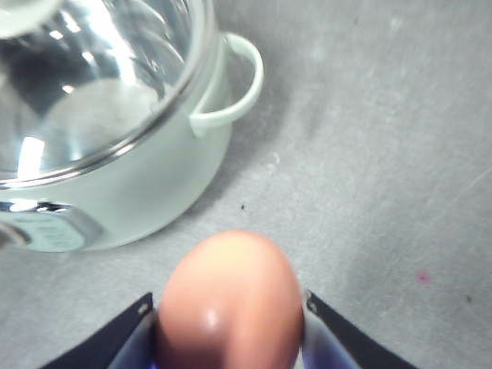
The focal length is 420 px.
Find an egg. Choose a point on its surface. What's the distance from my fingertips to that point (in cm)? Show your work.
Where the fingertips would meet: pixel (227, 303), depth ≈ 13.4 cm
Egg: pixel (230, 321), depth ≈ 10.2 cm
Forward = object depth - fingertip depth = 10.2 - 13.4 = -3.2 cm
Right of the fingertips ≈ 0.1 cm
Down from the fingertips ≈ -0.2 cm
Straight-line distance = √(forward² + right² + down²) = √((-3.2)² + 0.1² + (-0.2)²) = 3.2 cm
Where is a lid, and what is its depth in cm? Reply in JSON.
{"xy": [44, 88], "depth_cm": 40.0}
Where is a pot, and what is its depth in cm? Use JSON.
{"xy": [81, 116], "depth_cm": 39.4}
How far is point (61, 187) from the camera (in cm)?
25.1
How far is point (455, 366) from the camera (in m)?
0.32
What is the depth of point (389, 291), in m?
0.34
